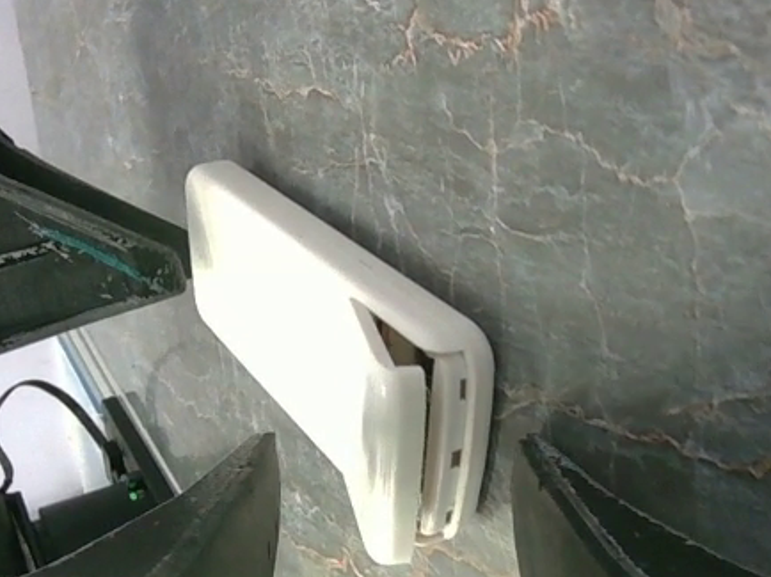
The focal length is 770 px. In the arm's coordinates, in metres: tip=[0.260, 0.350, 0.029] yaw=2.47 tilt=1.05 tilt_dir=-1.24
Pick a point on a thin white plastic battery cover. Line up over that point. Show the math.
Thin white plastic battery cover: pixel (301, 297)
Spot straight below the gripper: (398, 446)
Error right in the image ≈ -0.047 m
Error up in the image ≈ 0.017 m
Image right, in the arm's axes = (cos(yaw), sin(yaw)) = (cos(2.47), sin(2.47)) = (-0.783, 0.622)
Image up, in the arm's axes = (-sin(yaw), cos(yaw)) = (-0.622, -0.783)
Move = error right × image right + error up × image up = -0.047 × (-0.783, 0.622) + 0.017 × (-0.622, -0.783) = (0.026, -0.043) m
Target = tip + move = (0.260, 0.350) + (0.026, -0.043) = (0.286, 0.307) m
Length of the move = √(0.026² + (-0.043)²) = 0.050 m
Lined up before the move (within 0.02 m)? 0.050 ≥ 0.02, so no
